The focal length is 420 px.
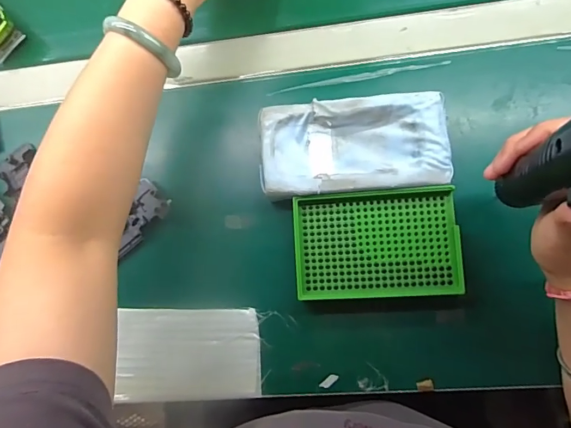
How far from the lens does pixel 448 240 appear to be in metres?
0.354

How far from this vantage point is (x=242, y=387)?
0.376 m

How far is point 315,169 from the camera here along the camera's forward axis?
1.201 ft

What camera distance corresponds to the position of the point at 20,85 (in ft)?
1.447

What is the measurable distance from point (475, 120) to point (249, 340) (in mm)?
286

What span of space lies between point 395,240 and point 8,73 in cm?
42.9

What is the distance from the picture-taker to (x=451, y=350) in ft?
1.234

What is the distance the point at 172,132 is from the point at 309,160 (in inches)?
7.55

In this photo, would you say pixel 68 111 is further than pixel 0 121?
No

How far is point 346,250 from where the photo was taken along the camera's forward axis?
368 millimetres

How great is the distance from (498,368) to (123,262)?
0.413m

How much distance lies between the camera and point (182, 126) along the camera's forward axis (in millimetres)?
478

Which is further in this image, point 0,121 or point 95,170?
point 0,121

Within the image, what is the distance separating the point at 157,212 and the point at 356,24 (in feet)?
0.862

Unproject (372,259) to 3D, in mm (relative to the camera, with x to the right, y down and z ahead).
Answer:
(76, 40, 364)

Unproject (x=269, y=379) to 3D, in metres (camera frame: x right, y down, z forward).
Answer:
(-0.015, 0.149, 0.376)

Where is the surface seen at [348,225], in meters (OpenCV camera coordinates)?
(0.056, 0.010, 0.370)

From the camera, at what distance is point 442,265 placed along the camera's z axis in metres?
0.355

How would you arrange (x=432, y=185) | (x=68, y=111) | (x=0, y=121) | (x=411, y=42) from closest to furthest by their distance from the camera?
(x=68, y=111) < (x=432, y=185) < (x=411, y=42) < (x=0, y=121)

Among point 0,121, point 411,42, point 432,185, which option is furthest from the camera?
point 0,121

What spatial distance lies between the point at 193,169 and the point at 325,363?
276mm

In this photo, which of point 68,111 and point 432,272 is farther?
point 432,272

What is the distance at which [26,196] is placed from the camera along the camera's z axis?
277 mm
